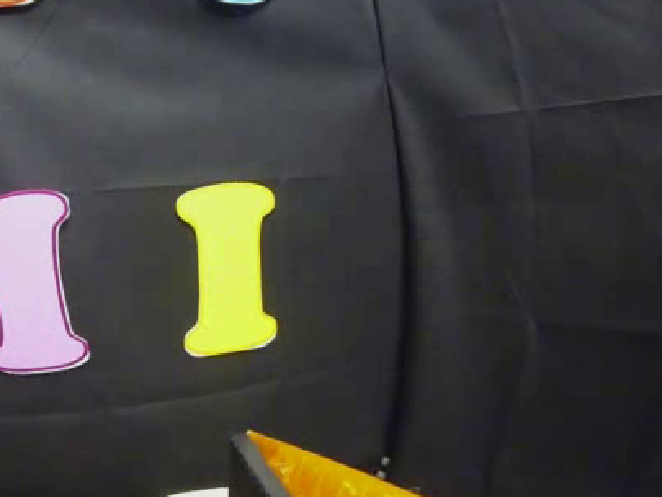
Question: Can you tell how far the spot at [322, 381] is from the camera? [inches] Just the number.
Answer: 38.7

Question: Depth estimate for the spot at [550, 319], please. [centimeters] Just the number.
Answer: 90.0

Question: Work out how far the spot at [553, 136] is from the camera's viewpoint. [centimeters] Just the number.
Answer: 86.4

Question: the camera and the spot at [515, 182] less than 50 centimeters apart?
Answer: no

